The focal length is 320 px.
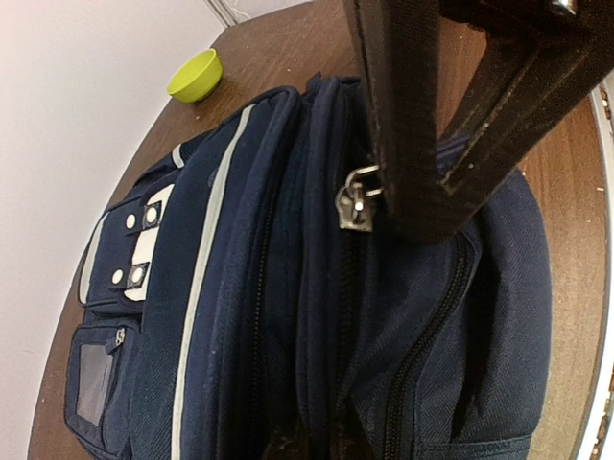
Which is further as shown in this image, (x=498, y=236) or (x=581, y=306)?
(x=581, y=306)

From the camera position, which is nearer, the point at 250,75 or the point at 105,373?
the point at 105,373

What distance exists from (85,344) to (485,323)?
33.7 centimetres

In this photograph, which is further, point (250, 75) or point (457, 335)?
point (250, 75)

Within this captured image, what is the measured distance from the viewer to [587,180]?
192 millimetres

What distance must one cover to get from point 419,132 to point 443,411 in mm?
94

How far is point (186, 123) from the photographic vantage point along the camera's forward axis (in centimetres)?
49.7

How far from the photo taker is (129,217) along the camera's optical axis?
29.9 centimetres

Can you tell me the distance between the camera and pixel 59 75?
0.407 meters

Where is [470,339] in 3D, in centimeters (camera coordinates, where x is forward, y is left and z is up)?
(10.3, -5.6, -3.6)

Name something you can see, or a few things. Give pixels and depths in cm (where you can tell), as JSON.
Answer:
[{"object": "bowl", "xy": [195, 76], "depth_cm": 50.7}, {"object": "bag", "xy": [221, 287]}]

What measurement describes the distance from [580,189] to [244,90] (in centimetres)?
45.6

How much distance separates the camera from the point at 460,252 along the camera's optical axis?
104 mm

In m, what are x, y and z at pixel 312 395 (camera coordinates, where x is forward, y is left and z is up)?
(0.080, 0.001, -0.042)

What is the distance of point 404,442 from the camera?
3.74 inches

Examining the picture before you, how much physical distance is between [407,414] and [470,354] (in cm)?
3.1

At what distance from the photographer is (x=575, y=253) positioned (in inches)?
7.09

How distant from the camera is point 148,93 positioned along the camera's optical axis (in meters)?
0.571
